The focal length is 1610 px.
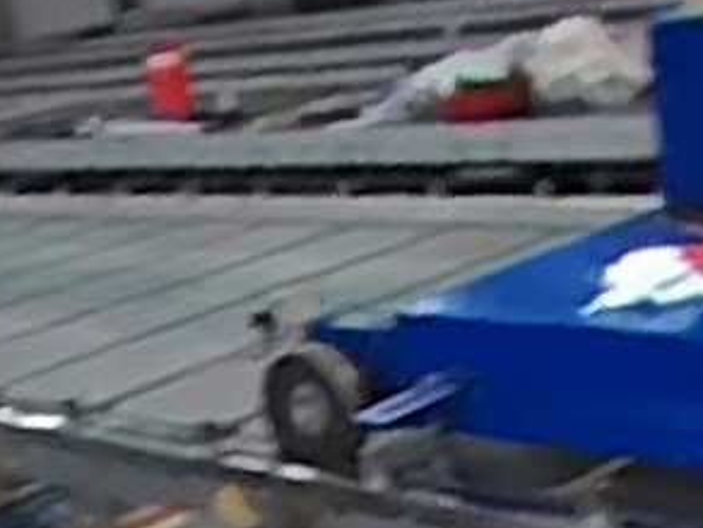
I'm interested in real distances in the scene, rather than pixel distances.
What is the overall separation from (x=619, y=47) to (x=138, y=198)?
2.758 ft

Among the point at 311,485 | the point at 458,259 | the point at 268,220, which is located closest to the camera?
the point at 311,485

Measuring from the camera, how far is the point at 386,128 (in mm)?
2632

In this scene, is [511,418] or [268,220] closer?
[511,418]

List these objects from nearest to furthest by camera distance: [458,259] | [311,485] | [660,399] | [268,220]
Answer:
1. [660,399]
2. [311,485]
3. [458,259]
4. [268,220]

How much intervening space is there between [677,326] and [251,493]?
1.222ft

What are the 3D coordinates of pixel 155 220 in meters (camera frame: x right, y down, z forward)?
(-0.305, -0.068, 2.502)

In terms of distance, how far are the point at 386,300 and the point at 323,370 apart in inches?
21.21

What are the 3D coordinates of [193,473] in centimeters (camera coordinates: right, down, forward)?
(-13.7, 18.2, 138.9)

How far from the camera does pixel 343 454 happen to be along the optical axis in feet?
4.25

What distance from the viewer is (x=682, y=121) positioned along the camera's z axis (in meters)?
1.42

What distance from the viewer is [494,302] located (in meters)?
1.26

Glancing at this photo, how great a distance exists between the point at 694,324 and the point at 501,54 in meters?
1.57

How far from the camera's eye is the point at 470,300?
1285mm

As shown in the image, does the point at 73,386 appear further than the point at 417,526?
Yes

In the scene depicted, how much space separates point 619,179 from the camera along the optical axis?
7.697ft

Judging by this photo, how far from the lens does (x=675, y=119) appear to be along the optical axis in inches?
55.86

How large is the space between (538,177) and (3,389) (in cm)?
89.2

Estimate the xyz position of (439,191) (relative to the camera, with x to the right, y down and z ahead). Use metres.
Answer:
(0.120, -0.099, 2.230)

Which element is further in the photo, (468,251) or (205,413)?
(468,251)

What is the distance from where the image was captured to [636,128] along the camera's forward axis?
2.47 meters

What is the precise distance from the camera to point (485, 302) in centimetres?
127.0

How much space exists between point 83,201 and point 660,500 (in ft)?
5.83
